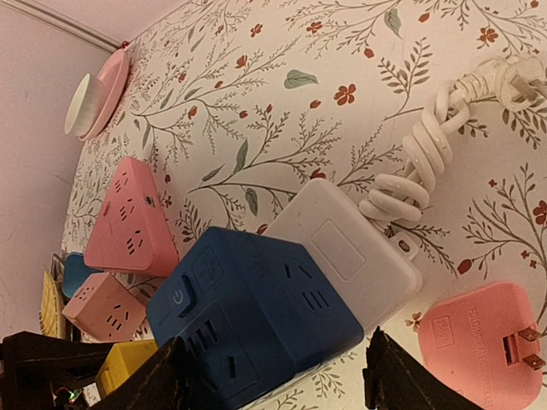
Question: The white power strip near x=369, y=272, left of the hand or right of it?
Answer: right

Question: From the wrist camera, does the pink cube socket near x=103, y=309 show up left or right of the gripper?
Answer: left

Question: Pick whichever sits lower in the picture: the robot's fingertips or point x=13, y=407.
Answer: point x=13, y=407

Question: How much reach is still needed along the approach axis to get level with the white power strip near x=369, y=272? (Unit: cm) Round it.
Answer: 2

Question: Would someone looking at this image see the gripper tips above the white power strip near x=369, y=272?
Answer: nope

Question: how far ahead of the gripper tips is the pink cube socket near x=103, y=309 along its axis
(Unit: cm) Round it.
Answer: 10

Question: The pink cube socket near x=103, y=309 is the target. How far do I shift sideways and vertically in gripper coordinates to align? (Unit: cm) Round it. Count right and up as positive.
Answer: [-16, -10]

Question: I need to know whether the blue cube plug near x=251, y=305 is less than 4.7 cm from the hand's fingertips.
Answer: yep

